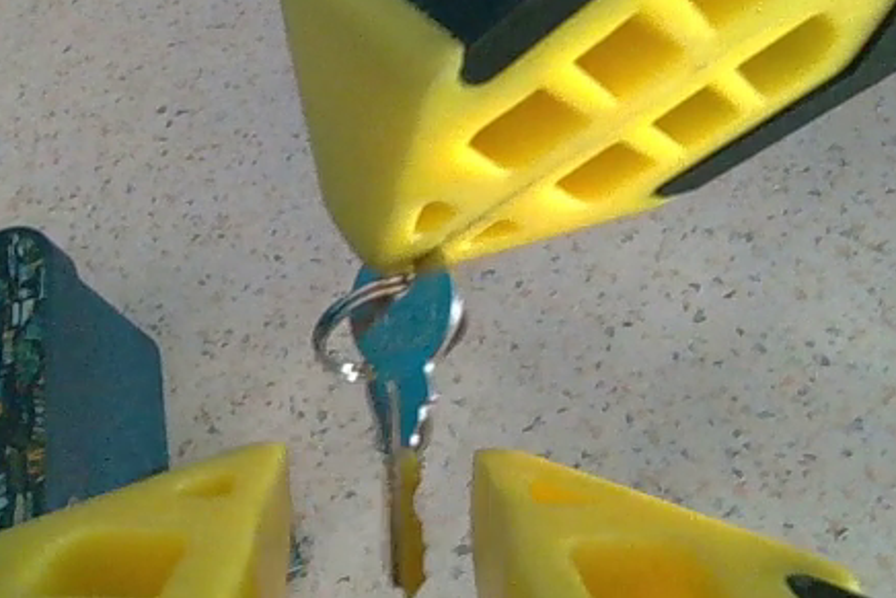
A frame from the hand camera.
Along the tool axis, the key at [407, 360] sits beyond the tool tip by 0.2 inches.
